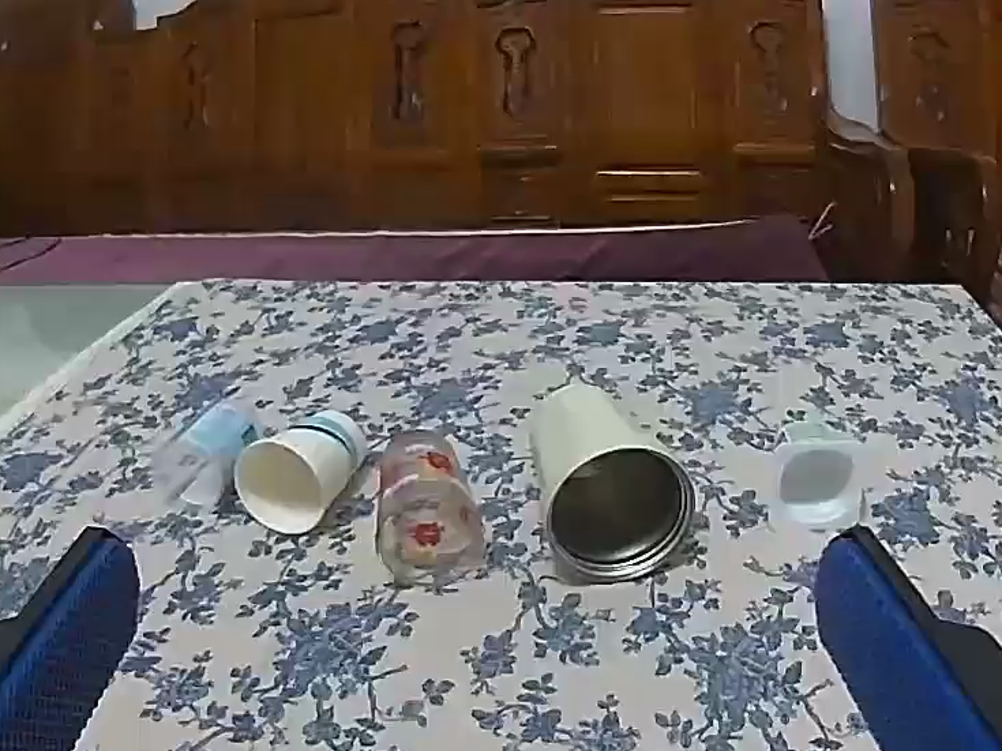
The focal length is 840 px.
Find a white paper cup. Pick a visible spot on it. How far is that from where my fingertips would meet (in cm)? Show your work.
Where the fingertips would meet: at (484, 536), depth ≈ 12.9 cm
White paper cup: at (295, 472), depth ≈ 54.3 cm
Forward = object depth - fingertip depth = 54.3 - 12.9 = 41.4 cm
Right of the fingertips ≈ -12.2 cm
Down from the fingertips ≈ 7.5 cm
Total distance = sqrt(forward^2 + right^2 + down^2) = sqrt(41.4^2 + (-12.2)^2 + 7.5^2) = 43.8 cm
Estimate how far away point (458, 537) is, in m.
0.510
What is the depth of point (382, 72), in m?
1.640
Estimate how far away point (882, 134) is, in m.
1.464
